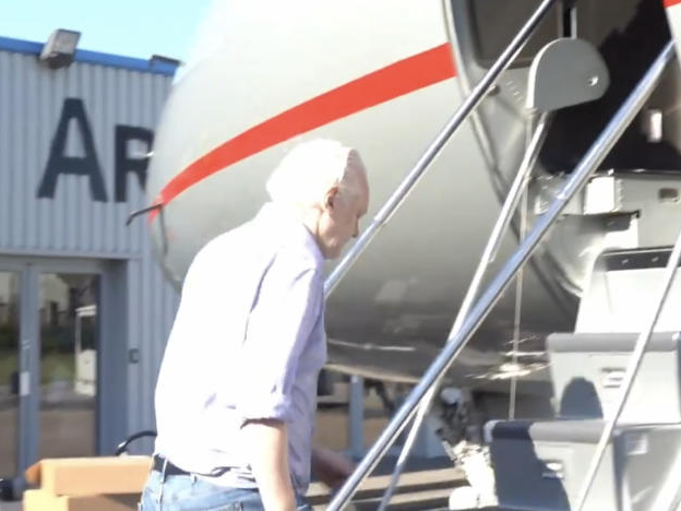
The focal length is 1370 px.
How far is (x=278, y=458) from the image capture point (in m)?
2.40

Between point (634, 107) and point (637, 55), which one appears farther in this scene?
point (637, 55)

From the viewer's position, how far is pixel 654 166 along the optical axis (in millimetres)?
4141

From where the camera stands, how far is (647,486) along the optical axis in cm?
312

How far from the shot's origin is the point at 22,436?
38.4 ft

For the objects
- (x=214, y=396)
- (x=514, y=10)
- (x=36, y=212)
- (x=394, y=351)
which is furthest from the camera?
(x=36, y=212)

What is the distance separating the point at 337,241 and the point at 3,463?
379 inches

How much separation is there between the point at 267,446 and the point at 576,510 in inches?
38.7

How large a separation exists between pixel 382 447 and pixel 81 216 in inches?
369

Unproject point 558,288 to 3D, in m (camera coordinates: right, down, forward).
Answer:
(0.61, 0.09, 3.83)

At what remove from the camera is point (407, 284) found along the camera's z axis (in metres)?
4.31

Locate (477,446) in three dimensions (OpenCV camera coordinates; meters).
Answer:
(0.61, 0.85, 6.10)

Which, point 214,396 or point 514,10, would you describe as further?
point 514,10

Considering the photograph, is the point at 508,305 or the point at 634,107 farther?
the point at 508,305

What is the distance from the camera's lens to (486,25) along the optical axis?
3.91 m

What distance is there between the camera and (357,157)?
2.63 meters

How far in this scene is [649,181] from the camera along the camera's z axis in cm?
392

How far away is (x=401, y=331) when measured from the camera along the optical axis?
15.2 ft

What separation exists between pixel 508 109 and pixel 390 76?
1.21 feet

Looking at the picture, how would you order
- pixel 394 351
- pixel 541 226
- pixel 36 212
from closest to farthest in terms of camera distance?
pixel 541 226 < pixel 394 351 < pixel 36 212

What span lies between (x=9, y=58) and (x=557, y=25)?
8.33 meters

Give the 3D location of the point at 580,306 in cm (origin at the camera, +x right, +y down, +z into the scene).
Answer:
(66, 14, 380)

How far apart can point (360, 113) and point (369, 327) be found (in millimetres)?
929
